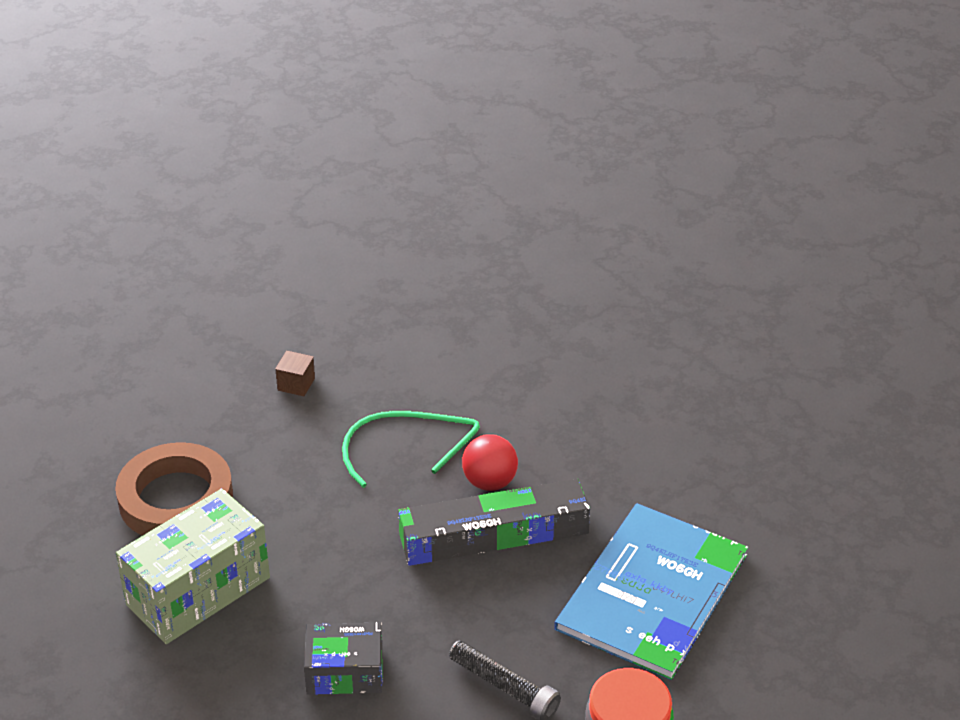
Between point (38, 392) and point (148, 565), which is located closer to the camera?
point (148, 565)

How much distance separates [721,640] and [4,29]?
1.432 meters

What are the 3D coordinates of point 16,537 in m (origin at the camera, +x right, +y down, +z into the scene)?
(-0.460, 0.176, 1.716)

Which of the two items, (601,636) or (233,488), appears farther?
(233,488)

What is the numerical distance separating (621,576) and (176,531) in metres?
0.426

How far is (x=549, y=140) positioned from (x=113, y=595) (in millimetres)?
896

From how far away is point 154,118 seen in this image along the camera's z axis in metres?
2.284

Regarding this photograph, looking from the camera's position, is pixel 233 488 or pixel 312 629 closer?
pixel 312 629

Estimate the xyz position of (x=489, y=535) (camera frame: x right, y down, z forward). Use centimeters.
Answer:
(0.9, 17.1, 168.7)

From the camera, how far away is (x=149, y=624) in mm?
1623

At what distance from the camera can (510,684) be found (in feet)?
5.094

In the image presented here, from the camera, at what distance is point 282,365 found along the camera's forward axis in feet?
6.115

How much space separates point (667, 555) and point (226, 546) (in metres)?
0.426

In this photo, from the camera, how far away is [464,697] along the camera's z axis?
156.8 centimetres

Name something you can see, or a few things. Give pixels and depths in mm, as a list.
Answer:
- box (343, 658): 1552 mm

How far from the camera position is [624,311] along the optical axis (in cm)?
198.4

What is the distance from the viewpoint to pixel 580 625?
161.6 centimetres

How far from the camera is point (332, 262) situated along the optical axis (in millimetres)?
2052
